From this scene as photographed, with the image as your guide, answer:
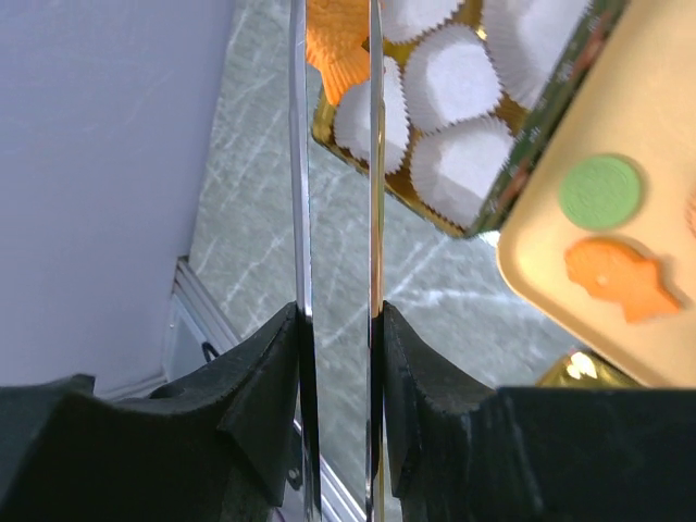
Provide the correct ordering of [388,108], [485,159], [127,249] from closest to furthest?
[485,159]
[388,108]
[127,249]

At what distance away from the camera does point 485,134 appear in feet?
0.926

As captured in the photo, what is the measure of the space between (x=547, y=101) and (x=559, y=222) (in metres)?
0.081

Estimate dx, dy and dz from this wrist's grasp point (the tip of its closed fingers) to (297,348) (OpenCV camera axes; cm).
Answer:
(-1.2, 0.8, -2.4)

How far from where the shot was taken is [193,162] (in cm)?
60.2

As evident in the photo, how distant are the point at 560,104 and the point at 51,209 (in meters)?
0.563

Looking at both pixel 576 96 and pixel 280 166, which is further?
pixel 280 166

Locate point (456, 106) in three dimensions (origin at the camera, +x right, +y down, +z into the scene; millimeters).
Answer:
(69, -106, 295)

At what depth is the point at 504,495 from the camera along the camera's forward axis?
0.031 m

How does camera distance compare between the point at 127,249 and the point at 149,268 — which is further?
the point at 149,268

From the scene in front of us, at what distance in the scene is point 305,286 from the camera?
126mm

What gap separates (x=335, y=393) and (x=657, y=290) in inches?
13.07

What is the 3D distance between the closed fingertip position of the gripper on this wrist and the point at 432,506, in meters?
0.093

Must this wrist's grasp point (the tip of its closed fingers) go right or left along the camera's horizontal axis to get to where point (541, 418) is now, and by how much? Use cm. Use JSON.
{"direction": "right", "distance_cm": 1.9}

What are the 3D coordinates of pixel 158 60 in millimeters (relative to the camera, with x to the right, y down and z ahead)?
(-231, -231, 493)

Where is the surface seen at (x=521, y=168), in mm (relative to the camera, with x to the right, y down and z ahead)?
(99, -55, 256)

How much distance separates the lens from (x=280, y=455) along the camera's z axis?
0.102 meters

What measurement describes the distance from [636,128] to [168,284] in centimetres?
68.4

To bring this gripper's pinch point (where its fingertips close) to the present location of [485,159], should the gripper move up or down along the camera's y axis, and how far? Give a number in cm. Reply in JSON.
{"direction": "up", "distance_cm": 8.7}

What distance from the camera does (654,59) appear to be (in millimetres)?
228

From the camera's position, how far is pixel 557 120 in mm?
252

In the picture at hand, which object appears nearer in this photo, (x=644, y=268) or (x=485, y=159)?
(x=644, y=268)

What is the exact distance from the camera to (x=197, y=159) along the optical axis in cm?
60.4

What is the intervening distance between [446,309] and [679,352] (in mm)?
157

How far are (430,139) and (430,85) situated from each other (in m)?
0.040

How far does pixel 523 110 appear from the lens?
0.846 feet

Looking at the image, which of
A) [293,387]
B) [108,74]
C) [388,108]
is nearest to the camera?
[293,387]
